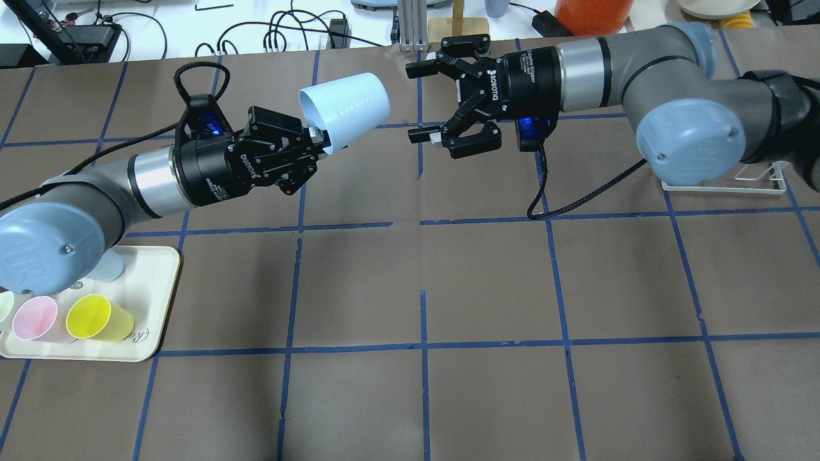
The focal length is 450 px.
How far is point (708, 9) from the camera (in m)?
1.130
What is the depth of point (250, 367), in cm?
78.5
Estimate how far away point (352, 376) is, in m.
0.770
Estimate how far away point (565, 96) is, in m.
0.481
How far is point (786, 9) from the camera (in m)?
1.091
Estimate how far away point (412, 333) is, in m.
0.796
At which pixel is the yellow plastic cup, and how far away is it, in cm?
(95, 317), 80.7 cm
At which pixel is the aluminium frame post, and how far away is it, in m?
(412, 14), 0.974 m
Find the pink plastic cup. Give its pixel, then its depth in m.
(38, 318), 0.798 m
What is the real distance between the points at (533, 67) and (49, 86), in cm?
120.3
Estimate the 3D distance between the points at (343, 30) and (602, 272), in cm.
90.4
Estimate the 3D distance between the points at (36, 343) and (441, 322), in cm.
73.9
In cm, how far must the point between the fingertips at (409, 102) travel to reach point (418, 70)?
4.5
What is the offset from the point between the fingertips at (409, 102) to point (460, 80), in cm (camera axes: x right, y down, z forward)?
6.0, -2.0, -1.9
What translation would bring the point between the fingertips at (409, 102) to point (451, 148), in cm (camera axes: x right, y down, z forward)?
4.8, 6.2, -3.9
